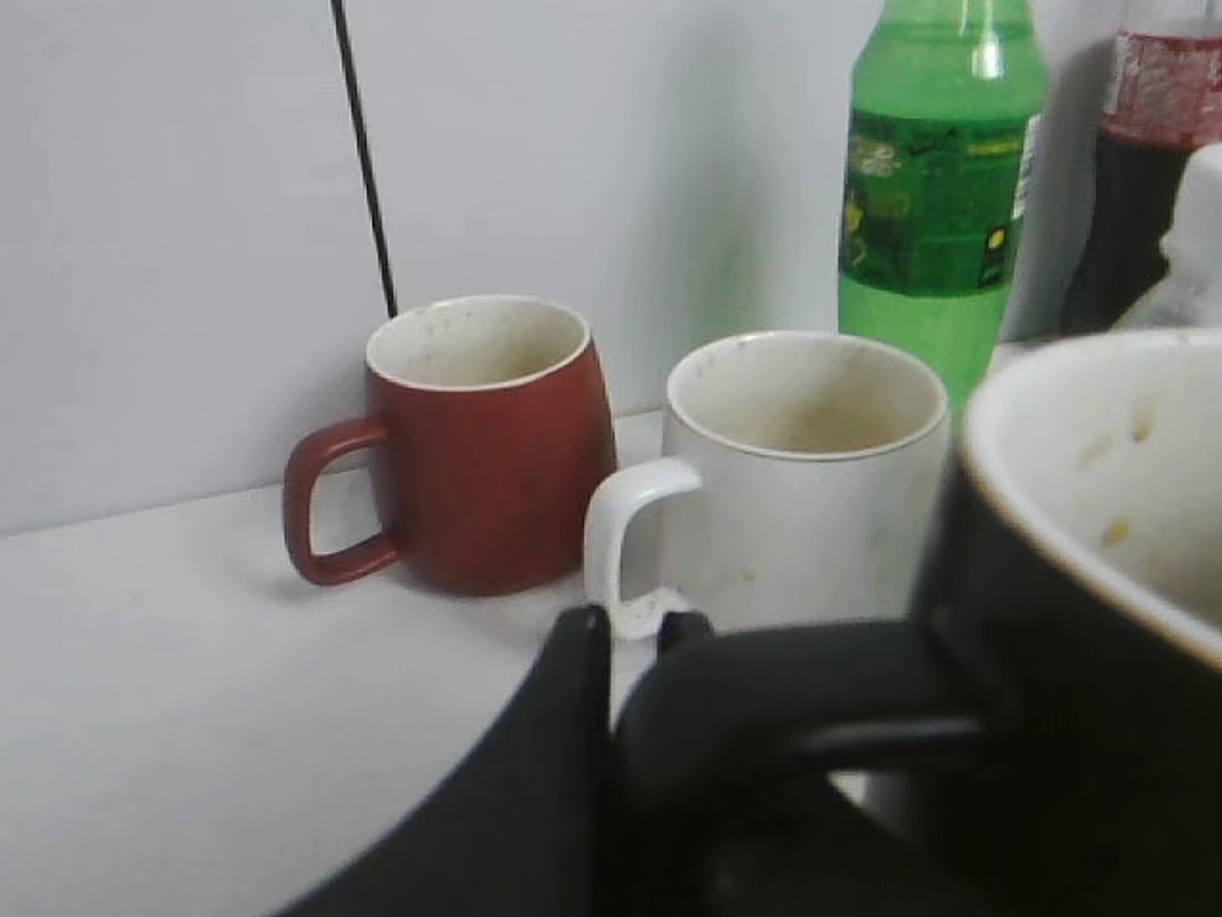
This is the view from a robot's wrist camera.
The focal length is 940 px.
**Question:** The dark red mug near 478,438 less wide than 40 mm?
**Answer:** no

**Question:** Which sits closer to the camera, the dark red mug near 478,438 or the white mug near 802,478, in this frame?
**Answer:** The white mug is nearer.

